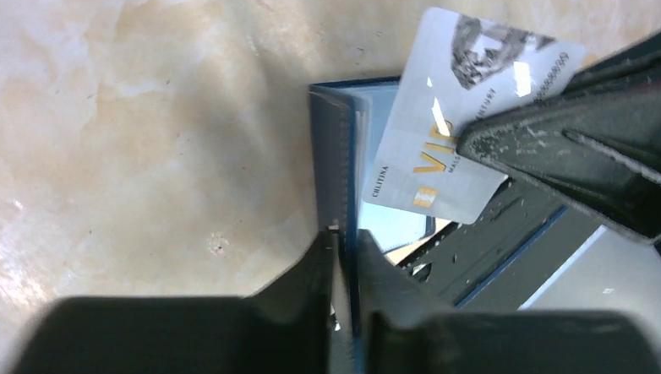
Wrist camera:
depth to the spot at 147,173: 0.16 meters.
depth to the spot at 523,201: 0.28 meters.
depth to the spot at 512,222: 0.28 meters.
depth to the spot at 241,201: 0.18 meters.
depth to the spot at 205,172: 0.17 meters.
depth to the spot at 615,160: 0.12 meters.
